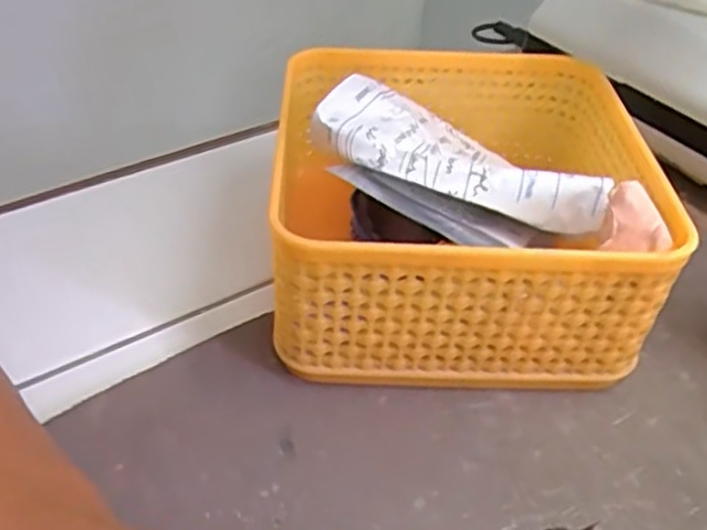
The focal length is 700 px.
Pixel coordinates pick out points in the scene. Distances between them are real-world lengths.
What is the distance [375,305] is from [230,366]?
0.064 metres

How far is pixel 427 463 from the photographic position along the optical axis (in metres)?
0.222

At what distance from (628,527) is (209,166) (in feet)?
0.822

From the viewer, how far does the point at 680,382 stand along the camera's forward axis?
0.253m

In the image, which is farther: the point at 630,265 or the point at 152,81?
the point at 152,81

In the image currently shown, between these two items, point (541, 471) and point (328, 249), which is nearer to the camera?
point (328, 249)

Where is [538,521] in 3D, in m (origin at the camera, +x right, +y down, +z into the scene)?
(0.055, 0.077, 0.211)

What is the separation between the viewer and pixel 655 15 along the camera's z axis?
12.95 inches

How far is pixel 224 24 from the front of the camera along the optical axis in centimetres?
43.7

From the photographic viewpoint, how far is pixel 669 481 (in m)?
0.222

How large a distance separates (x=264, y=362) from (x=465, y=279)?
8.1cm

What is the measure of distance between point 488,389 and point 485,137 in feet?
0.428

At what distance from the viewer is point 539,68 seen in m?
0.300

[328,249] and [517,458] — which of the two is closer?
[328,249]

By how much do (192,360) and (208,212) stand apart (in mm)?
155

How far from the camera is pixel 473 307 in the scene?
0.218 metres

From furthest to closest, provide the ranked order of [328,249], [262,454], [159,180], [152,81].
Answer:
[152,81]
[159,180]
[262,454]
[328,249]

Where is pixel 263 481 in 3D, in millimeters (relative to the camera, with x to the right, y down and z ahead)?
(-28, 66, 215)

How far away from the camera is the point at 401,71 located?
0.299 m

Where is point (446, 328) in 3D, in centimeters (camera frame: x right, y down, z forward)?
(3.0, 2.0, 22.4)

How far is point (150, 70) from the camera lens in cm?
45.0

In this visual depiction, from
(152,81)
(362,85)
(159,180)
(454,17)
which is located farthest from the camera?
(454,17)
